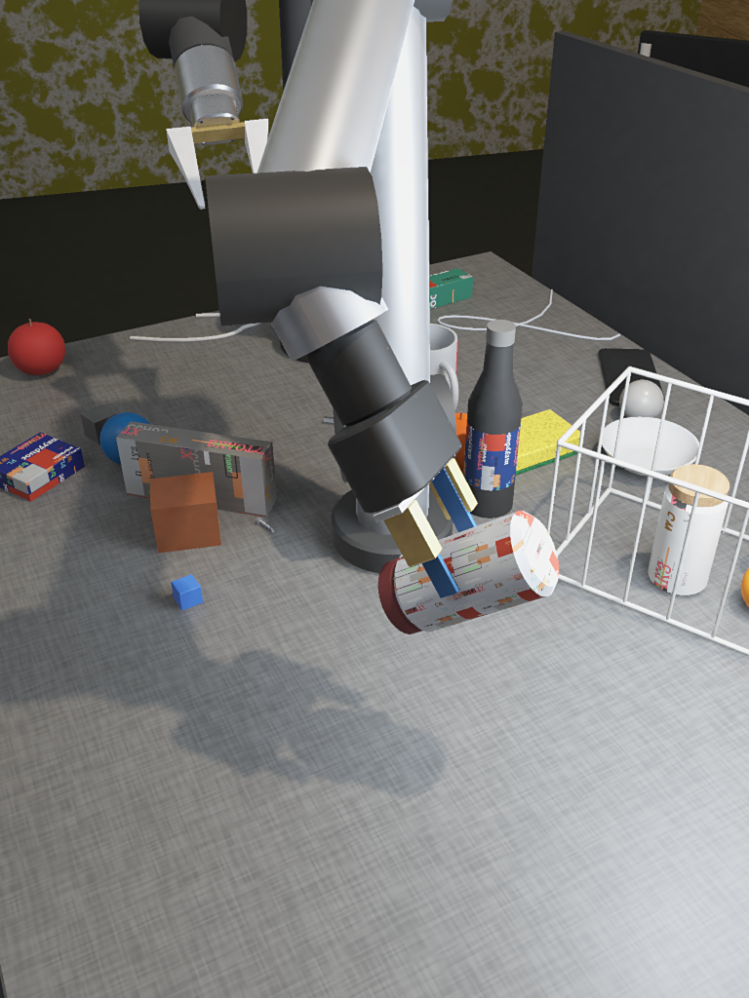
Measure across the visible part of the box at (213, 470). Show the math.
Physical size ≈ 18.4 cm
Opposite edges: (120, 457), (275, 480)
Size in pixels = √((275 - 120)² + (480 - 457)²) = 157 px
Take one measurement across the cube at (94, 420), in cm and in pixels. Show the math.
Physical size ≈ 4.4 cm
Opposite edges: (87, 434), (103, 404)
Size in pixels = √((103 - 87)² + (434 - 404)²) = 34 px
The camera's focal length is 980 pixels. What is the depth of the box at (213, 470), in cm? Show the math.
Depth = focal length × physical size / size in pixels = 980 × 18.4 / 157 = 114.9 cm
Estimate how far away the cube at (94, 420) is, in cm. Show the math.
Depth = focal length × physical size / size in pixels = 980 × 4.4 / 34 = 126.8 cm
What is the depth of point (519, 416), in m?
1.07
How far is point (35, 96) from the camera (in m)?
3.88
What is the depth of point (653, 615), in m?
1.00
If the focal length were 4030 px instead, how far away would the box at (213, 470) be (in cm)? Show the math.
Depth = focal length × physical size / size in pixels = 4030 × 18.4 / 157 = 472.3 cm
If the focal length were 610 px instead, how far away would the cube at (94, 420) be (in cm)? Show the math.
Depth = focal length × physical size / size in pixels = 610 × 4.4 / 34 = 78.9 cm
